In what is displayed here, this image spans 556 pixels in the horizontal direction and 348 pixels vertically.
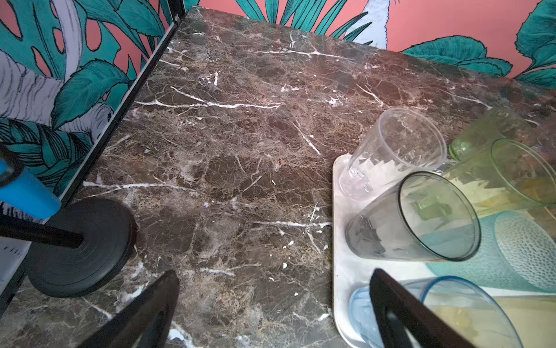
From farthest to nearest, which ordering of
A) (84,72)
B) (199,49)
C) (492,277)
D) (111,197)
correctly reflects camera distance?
(199,49) → (84,72) → (111,197) → (492,277)

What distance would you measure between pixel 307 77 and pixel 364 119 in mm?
163

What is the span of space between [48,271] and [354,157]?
41.7 cm

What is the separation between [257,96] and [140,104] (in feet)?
0.749

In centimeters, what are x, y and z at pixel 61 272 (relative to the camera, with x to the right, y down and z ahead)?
(-25.2, 11.6, 23.2)

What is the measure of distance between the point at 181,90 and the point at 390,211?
1.366 ft

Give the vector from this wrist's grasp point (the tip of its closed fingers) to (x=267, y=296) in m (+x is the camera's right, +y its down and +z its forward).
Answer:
(-0.008, 0.112, 0.171)

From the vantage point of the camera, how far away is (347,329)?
259 mm

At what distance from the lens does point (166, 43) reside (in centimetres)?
52.2

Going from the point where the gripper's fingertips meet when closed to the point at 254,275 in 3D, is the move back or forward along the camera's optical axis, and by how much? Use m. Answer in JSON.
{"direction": "forward", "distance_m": 0.180}

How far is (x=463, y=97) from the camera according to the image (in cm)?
51.6

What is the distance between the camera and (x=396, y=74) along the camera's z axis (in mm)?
521

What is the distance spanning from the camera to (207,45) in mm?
472

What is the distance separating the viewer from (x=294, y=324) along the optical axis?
256 millimetres

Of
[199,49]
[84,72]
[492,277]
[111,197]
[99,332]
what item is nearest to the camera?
[99,332]

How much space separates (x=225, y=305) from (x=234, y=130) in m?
0.267

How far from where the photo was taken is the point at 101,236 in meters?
0.254

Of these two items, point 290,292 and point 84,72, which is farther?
point 84,72

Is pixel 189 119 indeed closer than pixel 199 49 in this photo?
Yes

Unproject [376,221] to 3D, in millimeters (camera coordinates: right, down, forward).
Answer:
(120, 57, 226)

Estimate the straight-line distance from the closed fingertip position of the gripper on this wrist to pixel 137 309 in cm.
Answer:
5.5

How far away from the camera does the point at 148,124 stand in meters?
0.357

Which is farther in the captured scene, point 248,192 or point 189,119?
point 189,119

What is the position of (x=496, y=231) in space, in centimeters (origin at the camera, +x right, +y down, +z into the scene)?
(24.8, 6.5, 21.6)

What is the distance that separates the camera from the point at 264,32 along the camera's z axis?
1.726 feet

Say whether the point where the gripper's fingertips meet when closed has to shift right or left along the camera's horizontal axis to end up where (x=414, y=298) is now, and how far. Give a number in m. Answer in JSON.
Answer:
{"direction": "right", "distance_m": 0.053}

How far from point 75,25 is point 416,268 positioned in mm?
638
